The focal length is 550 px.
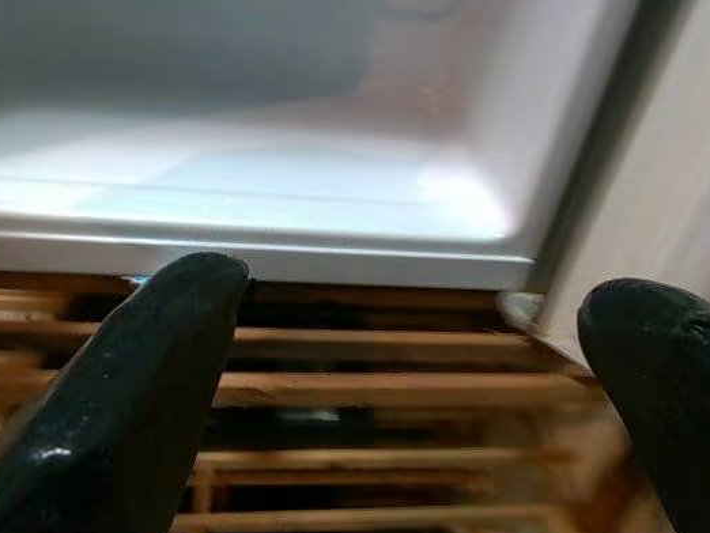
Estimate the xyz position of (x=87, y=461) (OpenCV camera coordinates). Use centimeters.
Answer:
(-2.7, 2.0, 5.7)

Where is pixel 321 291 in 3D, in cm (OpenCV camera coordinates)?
(-1.8, 1.3, 29.5)

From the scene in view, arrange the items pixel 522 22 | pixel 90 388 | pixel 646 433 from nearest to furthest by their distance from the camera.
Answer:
pixel 90 388 → pixel 646 433 → pixel 522 22

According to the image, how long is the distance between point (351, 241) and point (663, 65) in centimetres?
15.7

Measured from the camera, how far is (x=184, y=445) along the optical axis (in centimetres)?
7.9

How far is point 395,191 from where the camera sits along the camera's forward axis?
320mm

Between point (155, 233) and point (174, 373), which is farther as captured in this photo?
point (155, 233)

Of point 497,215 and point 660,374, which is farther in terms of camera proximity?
point 497,215

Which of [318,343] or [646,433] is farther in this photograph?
[318,343]

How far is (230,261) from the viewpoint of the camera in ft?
0.33

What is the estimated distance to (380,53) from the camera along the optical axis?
416 mm

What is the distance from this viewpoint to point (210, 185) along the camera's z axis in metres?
0.30

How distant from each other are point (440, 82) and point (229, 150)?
0.16m

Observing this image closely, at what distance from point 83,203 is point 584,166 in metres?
0.24

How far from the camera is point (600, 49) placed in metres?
0.21

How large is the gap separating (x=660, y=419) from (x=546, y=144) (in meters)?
0.19

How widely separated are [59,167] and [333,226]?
159mm

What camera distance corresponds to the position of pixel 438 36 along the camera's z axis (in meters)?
0.40

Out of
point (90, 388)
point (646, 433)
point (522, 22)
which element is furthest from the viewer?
point (522, 22)

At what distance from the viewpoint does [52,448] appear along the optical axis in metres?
0.06

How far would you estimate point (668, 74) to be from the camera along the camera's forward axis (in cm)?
18.1

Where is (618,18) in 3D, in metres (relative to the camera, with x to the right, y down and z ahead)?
(0.099, -0.093, 0.200)

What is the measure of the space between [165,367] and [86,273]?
0.758 feet
